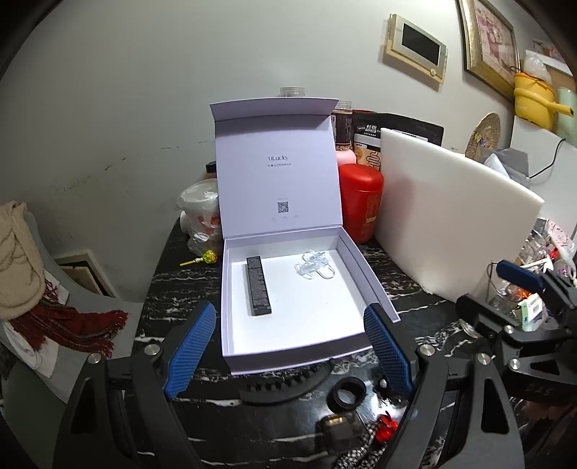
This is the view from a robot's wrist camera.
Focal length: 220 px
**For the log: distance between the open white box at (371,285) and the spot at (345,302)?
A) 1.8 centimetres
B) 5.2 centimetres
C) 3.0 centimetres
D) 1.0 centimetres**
B) 5.2 centimetres

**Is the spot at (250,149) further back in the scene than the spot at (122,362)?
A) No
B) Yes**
B) Yes

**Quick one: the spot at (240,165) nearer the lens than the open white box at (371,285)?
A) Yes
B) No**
B) No

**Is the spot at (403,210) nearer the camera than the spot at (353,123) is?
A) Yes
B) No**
A) Yes

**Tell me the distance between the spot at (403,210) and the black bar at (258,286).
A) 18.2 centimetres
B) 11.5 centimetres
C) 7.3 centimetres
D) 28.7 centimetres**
D) 28.7 centimetres

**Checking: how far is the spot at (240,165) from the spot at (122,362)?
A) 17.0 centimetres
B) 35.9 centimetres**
B) 35.9 centimetres

